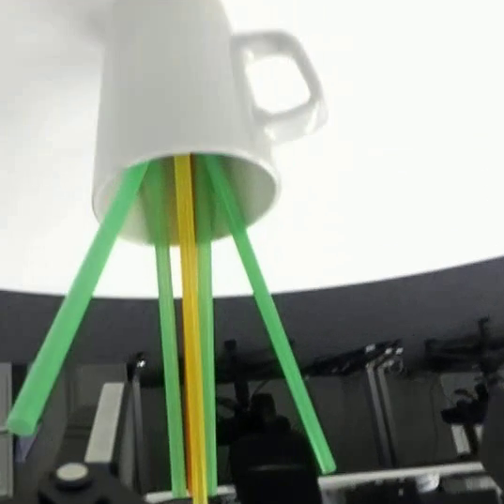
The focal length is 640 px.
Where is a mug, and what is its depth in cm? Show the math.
Pixel: (176, 97)
Endpoints: (99, 103), (326, 111)
Span in pixels = √((326 - 99)² + (111 - 103)²) = 227 px
Real span ≈ 10.3 cm
Distance = focal length × real span / span in pixels = 640 × 10.3 / 227 = 29.0 cm
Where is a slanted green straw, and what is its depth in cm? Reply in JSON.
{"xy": [160, 245], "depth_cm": 33.2}
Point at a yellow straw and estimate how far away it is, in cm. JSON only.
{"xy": [185, 209], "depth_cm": 32.1}
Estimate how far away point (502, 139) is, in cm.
47.3
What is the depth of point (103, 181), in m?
0.282
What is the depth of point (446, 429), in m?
4.104
